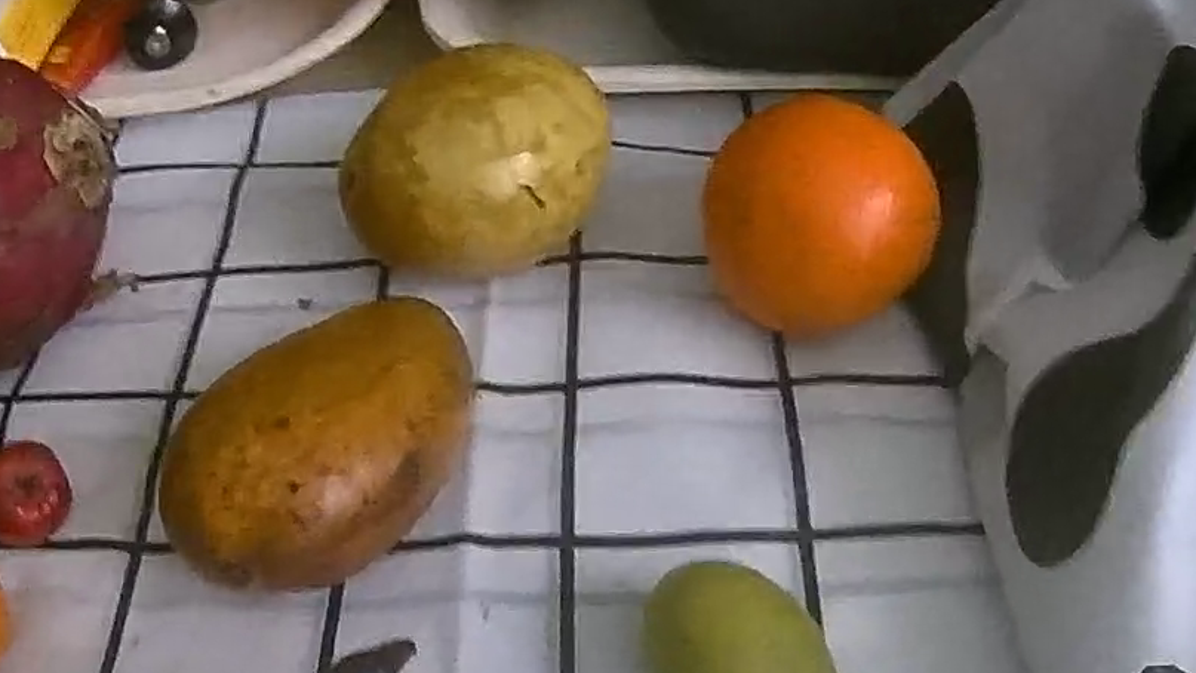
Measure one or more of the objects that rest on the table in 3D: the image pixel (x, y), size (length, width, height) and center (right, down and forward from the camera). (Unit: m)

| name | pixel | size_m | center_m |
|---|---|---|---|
| brown mango | [307, 461] | [0.066, 0.040, 0.034] | [-0.049, 0.024, 0.207] |
| orange fruit | [820, 212] | [0.048, 0.034, 0.045] | [0.046, -0.020, 0.233] |

